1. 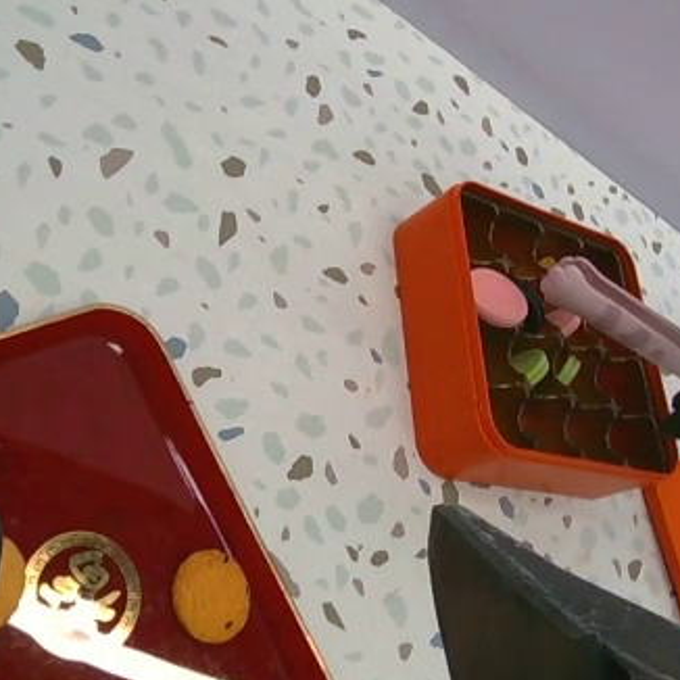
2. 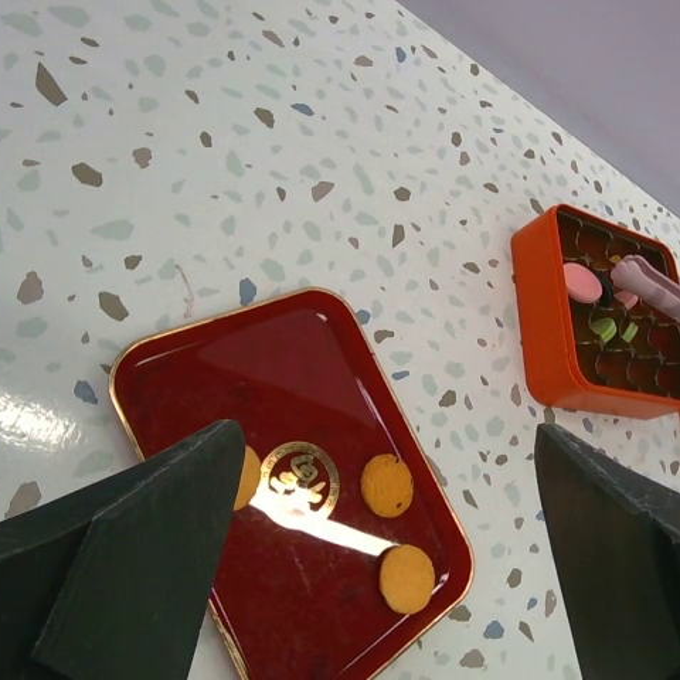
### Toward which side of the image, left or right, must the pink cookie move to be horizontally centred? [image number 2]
Left

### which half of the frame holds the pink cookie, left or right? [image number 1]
Right

